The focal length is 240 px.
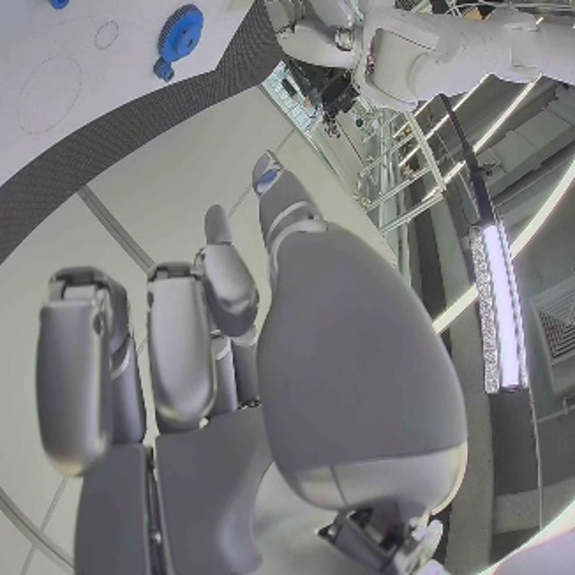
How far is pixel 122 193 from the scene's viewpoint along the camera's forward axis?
0.907 meters

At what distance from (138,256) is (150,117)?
2.683 ft

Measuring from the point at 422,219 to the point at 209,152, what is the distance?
2.816 meters

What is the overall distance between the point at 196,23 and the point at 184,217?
919 millimetres

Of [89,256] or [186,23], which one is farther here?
[89,256]

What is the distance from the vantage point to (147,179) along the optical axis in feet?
3.068

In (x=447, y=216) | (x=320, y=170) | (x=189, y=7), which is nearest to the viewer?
(x=189, y=7)

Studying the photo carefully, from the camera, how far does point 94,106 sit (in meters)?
0.171

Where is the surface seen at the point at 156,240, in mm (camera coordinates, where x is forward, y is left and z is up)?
(994, 612, 167)

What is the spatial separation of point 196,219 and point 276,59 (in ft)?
2.229

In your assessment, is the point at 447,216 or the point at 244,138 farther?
the point at 447,216

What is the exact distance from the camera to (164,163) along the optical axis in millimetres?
948

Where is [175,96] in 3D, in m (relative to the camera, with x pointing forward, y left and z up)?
(0.314, 0.185, 0.252)

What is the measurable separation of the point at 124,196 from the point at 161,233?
0.235 metres

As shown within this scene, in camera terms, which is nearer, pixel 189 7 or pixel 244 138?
pixel 189 7

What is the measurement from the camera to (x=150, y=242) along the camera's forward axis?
3.232 feet

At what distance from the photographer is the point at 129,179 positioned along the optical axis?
90.8cm

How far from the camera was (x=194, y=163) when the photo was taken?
3.259ft

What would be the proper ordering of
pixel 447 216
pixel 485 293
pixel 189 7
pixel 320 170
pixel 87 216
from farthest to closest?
pixel 447 216 > pixel 320 170 > pixel 87 216 > pixel 485 293 > pixel 189 7

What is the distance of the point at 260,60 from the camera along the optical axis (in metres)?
0.505

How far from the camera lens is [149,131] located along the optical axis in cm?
32.7

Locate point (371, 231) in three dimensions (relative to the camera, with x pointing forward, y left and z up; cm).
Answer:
(132.1, -48.9, 25.4)

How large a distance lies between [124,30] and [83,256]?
1.055 m
